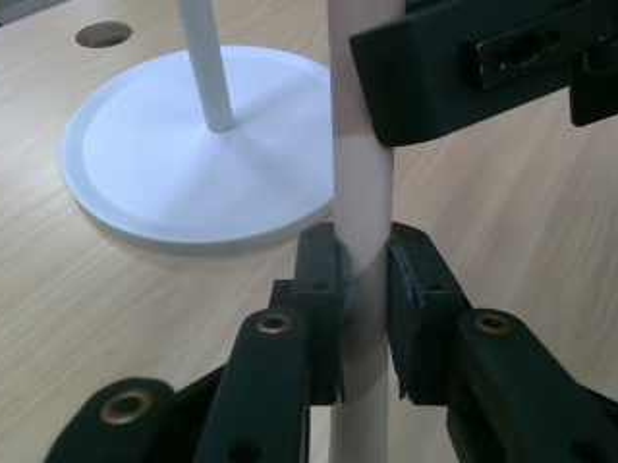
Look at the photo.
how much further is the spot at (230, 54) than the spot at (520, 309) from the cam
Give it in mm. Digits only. 130
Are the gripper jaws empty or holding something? Holding a pale pole
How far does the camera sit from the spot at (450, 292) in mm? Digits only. 74
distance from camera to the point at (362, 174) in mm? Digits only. 86
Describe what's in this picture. A black gripper is closed around a pale pole above a light wood-grain table, with a round white base holding another white pole behind it.
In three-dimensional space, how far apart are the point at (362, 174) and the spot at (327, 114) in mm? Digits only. 230
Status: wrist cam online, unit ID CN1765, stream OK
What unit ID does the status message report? The reported unit ID is CN1765.
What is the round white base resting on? The round white base is resting on a light wood-grain tabletop.
